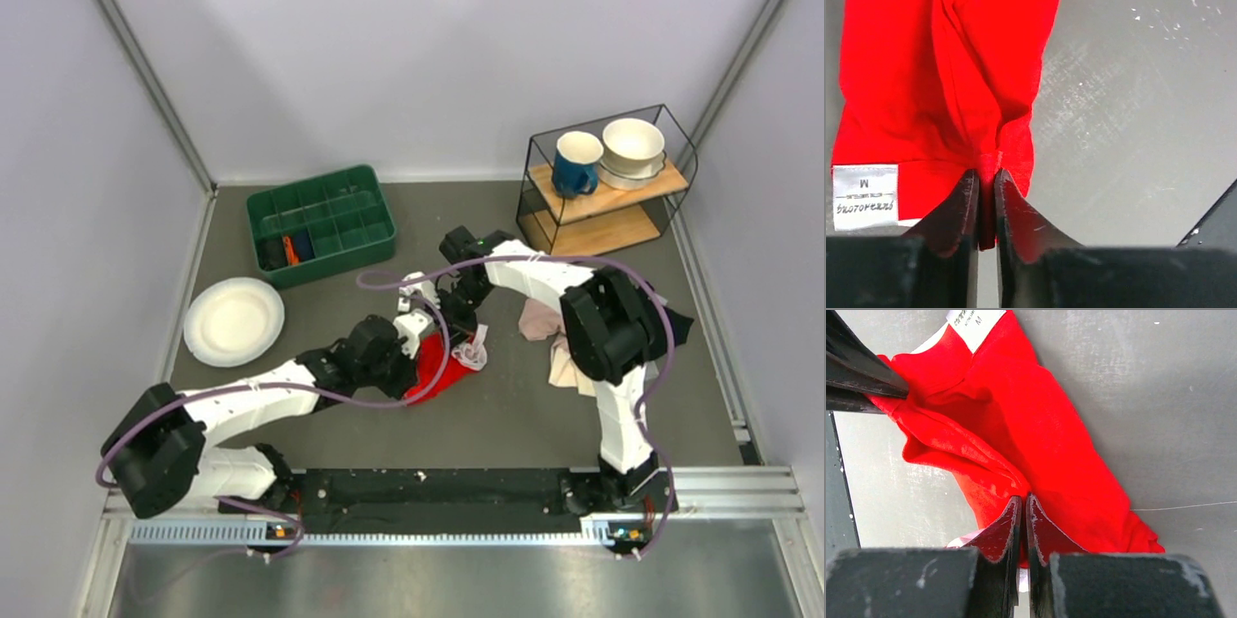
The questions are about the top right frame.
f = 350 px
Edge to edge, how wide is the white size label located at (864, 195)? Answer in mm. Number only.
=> 31
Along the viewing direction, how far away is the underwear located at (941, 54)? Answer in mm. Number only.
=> 152
